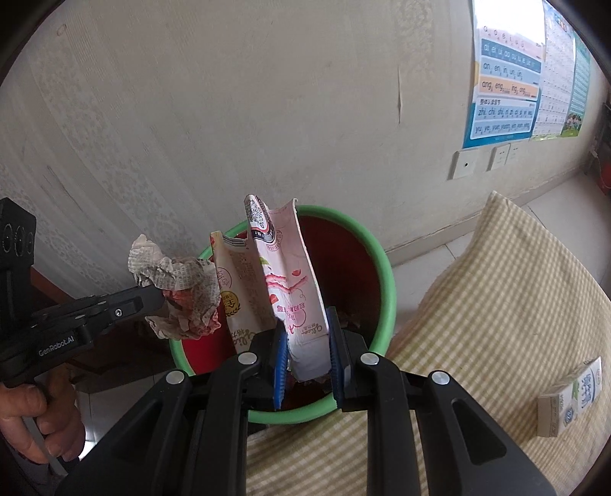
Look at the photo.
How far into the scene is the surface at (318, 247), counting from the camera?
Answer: 31 centimeters, roughly.
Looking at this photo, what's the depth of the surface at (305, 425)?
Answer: It's 18 centimeters away.
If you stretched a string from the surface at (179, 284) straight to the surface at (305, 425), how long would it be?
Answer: My estimate is 17 centimeters.
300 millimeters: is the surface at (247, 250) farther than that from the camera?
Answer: Nope.
